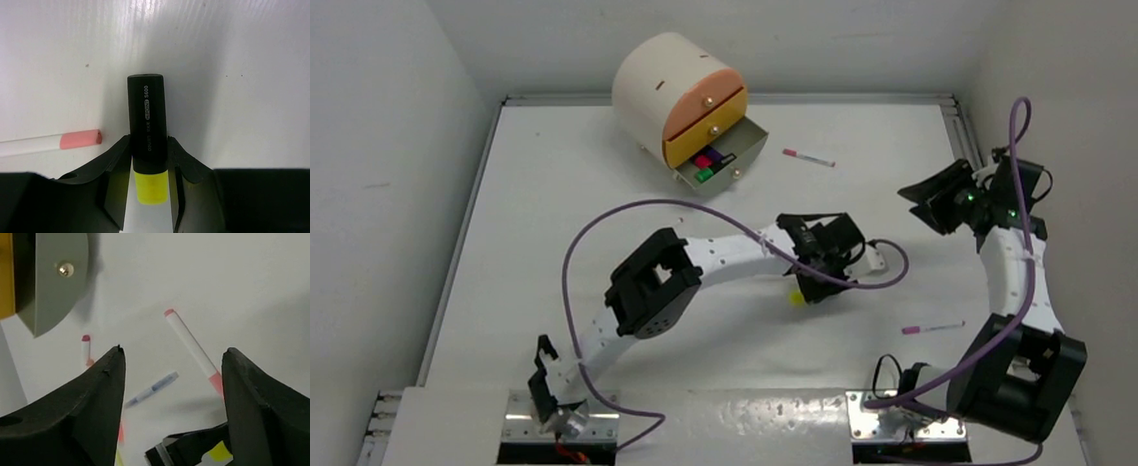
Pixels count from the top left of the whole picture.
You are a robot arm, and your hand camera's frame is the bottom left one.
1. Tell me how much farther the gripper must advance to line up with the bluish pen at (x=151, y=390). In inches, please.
around 5.6 in
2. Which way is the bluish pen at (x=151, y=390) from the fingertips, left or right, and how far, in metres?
left by 0.034 m
